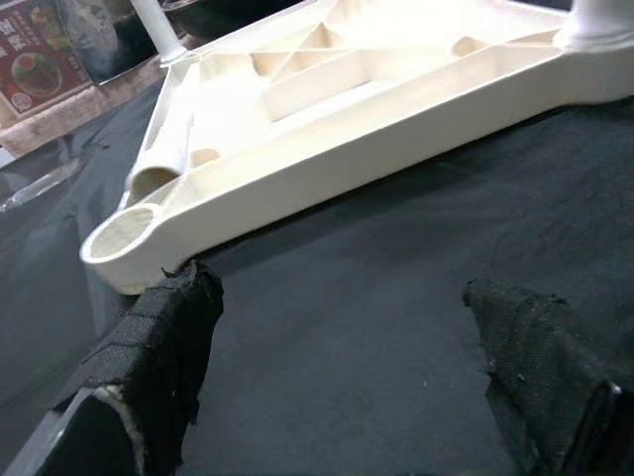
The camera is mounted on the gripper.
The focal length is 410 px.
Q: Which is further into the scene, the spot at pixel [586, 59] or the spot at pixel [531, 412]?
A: the spot at pixel [586, 59]
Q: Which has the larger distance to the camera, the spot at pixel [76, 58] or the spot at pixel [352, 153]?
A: the spot at pixel [76, 58]
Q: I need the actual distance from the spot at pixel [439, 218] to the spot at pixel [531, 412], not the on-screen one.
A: 13.9 centimeters
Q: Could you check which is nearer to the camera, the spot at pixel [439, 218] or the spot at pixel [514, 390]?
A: the spot at pixel [514, 390]
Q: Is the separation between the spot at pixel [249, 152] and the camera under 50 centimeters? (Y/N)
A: Y
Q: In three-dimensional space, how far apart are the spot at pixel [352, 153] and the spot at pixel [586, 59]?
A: 13.9 centimeters
